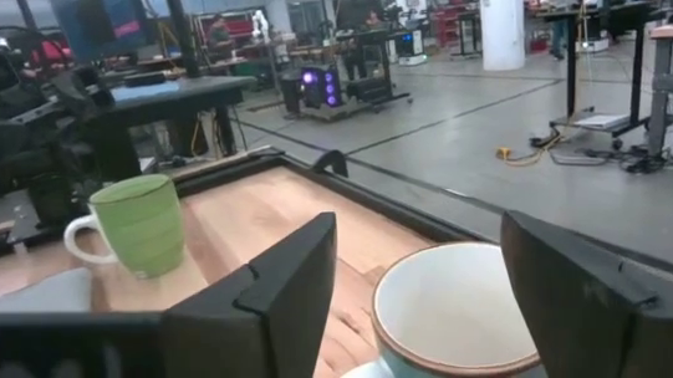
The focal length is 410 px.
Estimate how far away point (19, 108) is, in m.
0.483
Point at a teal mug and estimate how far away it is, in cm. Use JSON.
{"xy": [447, 317], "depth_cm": 18.4}
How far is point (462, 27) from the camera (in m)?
6.182
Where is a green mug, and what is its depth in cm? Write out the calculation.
Position in the image: (134, 215)
Opposite edges: (114, 184), (131, 270)
Size in pixels = sqrt((131 - 114)^2 + (270 - 184)^2) = 88 px
True size ≈ 10.3 cm
Distance from the camera = focal length * true size / size in pixels = 410 * 10.3 / 88 = 48.0 cm
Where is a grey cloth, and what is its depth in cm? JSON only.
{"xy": [60, 295], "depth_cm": 42.9}
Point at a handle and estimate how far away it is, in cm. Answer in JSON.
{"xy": [87, 221], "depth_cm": 44.5}
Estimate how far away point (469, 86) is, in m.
5.541
